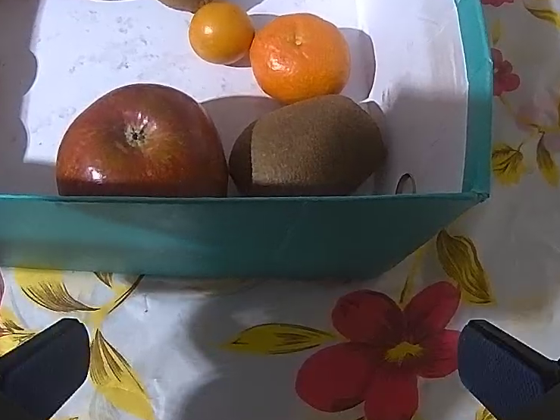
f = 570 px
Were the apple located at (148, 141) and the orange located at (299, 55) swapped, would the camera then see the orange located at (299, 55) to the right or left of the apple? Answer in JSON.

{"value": "left"}

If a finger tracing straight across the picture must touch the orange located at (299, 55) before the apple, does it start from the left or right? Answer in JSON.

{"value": "right"}

